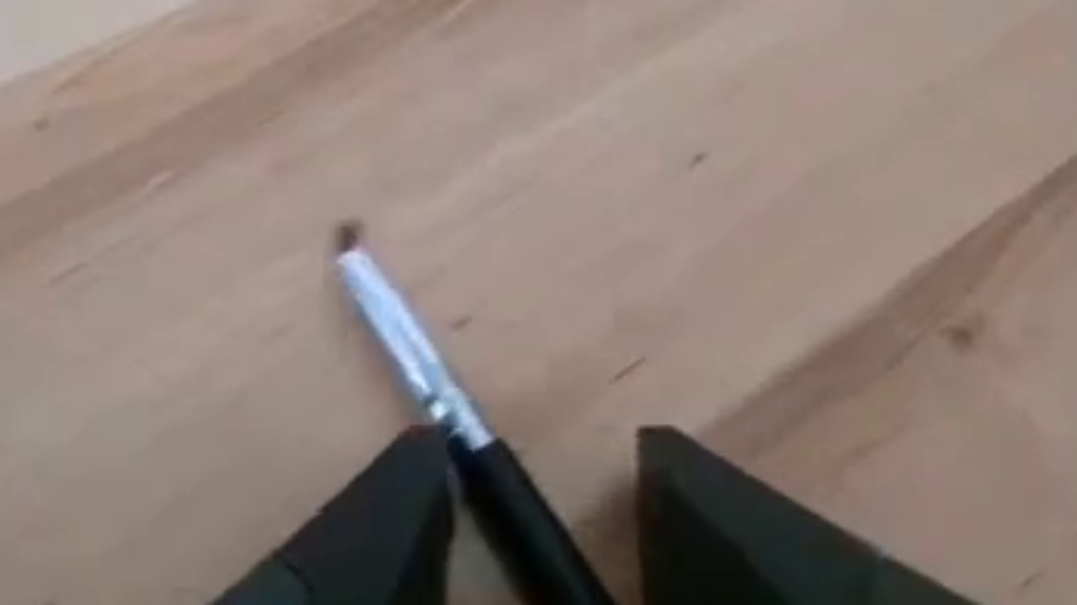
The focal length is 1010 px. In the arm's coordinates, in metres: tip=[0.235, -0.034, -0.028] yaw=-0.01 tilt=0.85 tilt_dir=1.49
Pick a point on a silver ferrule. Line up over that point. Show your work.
Silver ferrule: at (454, 414)
Where the gripper would land: (548, 485)
Offset right in the image ~ -0.011 m
Offset up in the image ~ 0.004 m
Image right, in the arm's axes = (cos(yaw), sin(yaw)) = (cos(-0.01), sin(-0.01)) = (1.000, -0.010)
Image up, in the arm's axes = (-sin(yaw), cos(yaw)) = (0.010, 1.000)
Move = offset right * image right + offset up * image up = -0.011 * (1.000, -0.010) + 0.004 * (0.010, 1.000) = (-0.011, 0.004) m
New position = tip + move = (0.235, -0.034) + (-0.011, 0.004) = (0.224, -0.030) m
Length of the move = sqrt((-0.011)**2 + 0.004**2) = 0.012 m
Lined up before moving (within 0.02 m)? 0.012 < 0.02, so yes
